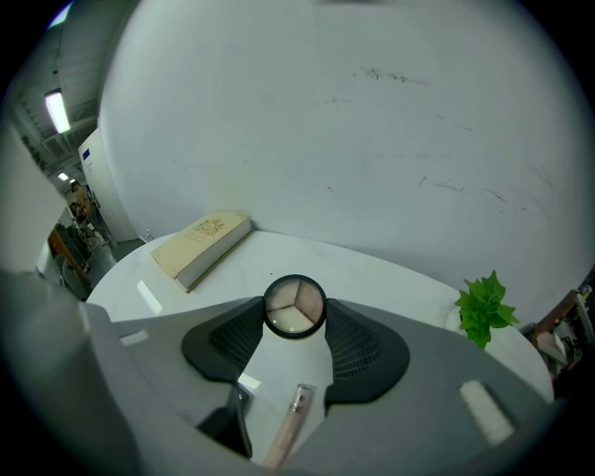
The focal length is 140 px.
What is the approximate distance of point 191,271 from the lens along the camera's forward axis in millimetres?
218

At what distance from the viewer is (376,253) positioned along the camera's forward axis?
0.283m

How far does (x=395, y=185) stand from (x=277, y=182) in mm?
220

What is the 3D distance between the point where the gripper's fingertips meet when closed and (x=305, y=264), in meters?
0.165

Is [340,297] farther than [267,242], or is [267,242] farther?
[267,242]

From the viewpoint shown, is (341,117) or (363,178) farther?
(363,178)

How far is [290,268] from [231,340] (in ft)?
0.684

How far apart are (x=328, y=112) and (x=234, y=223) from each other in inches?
11.57

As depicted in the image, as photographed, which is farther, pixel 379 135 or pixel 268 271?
pixel 268 271

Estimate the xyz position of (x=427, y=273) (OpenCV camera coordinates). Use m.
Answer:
(0.305, 0.095, 0.258)

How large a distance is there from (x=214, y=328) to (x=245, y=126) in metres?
0.316

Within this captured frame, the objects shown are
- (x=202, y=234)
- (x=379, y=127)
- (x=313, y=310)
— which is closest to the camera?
(x=313, y=310)

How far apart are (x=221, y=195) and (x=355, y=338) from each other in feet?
1.363

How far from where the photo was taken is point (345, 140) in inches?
7.60

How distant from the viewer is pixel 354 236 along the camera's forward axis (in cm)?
28.2

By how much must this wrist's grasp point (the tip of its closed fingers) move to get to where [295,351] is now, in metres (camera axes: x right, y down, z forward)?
(0.003, 0.097, 0.041)

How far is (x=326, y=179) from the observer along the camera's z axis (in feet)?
0.787

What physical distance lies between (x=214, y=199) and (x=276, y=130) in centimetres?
27.6

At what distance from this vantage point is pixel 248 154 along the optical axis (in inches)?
10.33

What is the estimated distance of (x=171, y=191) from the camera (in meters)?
0.451

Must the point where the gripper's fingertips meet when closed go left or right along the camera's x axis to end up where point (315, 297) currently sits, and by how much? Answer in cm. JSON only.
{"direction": "right", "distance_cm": 2.0}

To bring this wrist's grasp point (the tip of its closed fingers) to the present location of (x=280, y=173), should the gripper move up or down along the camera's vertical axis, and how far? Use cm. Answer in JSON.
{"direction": "up", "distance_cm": 17.2}

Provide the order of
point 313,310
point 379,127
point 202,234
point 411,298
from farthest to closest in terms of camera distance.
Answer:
1. point 202,234
2. point 411,298
3. point 379,127
4. point 313,310

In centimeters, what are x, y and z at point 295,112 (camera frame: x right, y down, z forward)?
(-0.5, -20.1, 19.0)

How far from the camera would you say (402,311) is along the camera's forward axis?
173 mm

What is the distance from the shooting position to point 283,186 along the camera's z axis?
0.914 ft

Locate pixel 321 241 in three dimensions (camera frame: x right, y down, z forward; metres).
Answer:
(0.053, 0.017, 0.320)
